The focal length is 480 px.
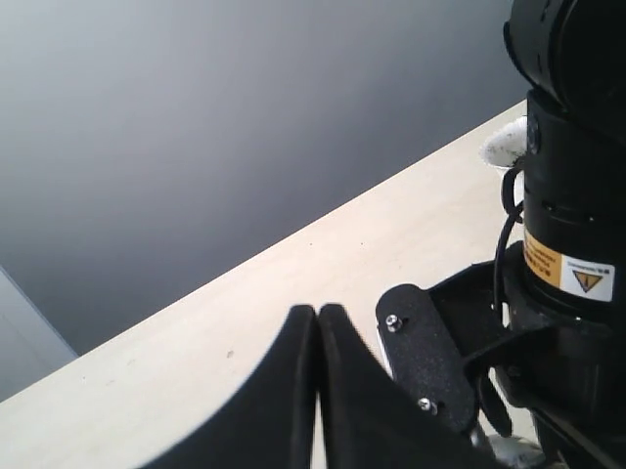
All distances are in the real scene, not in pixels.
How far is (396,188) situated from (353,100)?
0.33 m

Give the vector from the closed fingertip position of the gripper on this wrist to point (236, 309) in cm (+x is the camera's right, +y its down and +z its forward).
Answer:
(-9.5, 8.9, 48.2)

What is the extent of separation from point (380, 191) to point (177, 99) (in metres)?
0.43

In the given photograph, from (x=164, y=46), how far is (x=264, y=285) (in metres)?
0.49

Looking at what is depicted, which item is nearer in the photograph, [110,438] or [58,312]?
[110,438]

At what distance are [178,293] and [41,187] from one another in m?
0.34

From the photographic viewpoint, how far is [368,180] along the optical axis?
1043 mm

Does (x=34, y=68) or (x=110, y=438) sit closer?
(x=110, y=438)

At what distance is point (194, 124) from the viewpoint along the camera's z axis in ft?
2.98

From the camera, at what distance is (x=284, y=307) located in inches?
22.39

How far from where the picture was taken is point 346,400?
0.08 m

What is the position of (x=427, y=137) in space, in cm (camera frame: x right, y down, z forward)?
(25.0, -16.2, 103.3)

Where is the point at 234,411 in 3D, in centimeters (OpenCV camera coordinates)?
(-1.1, 2.9, 7.2)

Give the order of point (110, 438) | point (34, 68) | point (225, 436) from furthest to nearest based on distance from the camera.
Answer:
point (34, 68) → point (110, 438) → point (225, 436)

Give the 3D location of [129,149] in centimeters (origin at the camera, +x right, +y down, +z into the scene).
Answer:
(-34.0, -12.0, 90.5)

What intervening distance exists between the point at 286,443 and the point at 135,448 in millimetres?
475

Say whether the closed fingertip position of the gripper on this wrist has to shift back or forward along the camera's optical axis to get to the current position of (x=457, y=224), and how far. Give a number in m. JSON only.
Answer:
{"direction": "forward", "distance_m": 0.432}

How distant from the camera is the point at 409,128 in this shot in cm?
101.6

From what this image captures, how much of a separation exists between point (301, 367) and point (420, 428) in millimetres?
25

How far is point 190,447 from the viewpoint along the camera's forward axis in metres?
0.06

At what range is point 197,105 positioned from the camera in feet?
2.94

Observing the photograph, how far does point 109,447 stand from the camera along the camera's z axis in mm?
483

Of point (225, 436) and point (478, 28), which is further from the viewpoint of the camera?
point (478, 28)

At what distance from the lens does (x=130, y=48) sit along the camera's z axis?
2.759ft

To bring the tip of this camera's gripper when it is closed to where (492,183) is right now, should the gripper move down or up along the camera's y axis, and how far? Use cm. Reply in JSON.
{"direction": "up", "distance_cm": 6.9}

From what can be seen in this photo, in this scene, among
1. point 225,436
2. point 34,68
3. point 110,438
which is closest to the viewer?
point 225,436

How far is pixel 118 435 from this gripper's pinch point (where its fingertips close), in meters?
0.46
